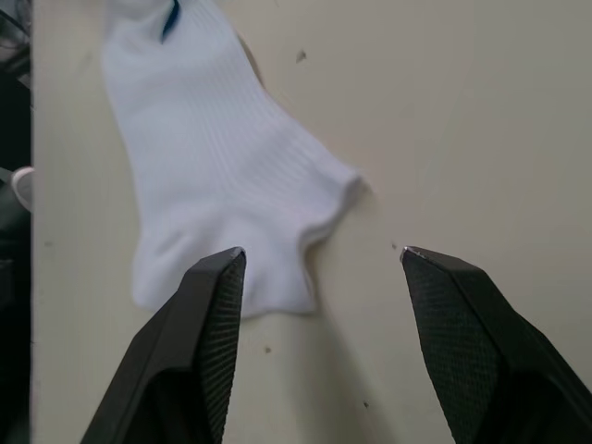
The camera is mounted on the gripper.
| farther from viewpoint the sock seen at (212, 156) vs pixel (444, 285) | The sock seen at (212, 156) |
